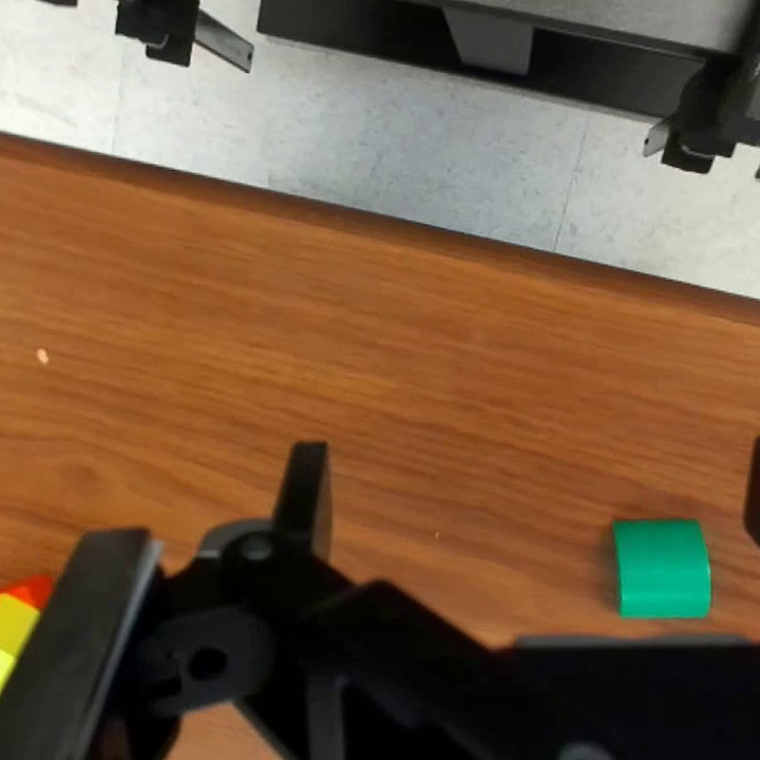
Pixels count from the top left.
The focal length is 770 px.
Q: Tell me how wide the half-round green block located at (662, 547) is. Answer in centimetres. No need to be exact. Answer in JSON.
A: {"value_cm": 3}
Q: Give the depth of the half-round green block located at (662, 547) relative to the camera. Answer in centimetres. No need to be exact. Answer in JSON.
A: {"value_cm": 27}
